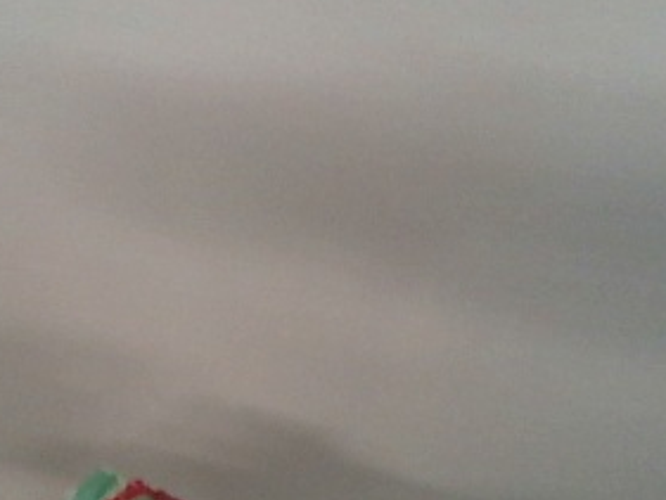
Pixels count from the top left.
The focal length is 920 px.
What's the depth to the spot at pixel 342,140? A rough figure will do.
7 in
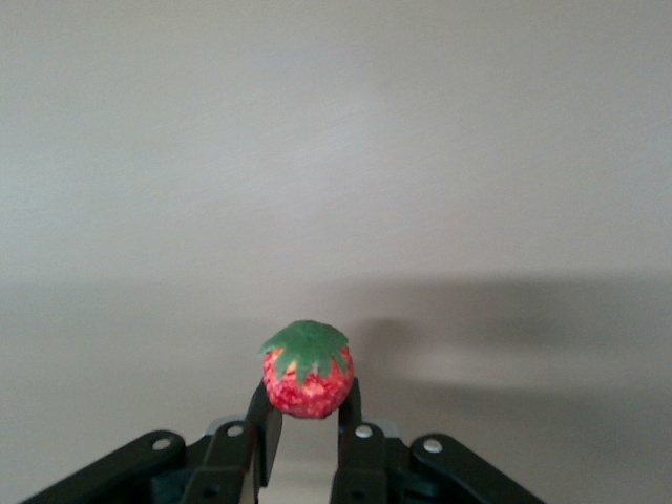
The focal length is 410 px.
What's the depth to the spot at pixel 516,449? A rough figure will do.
7 in
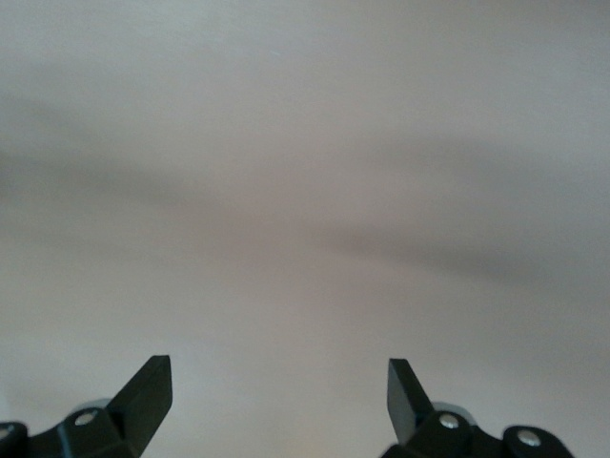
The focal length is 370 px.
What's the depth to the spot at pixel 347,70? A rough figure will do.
14 in
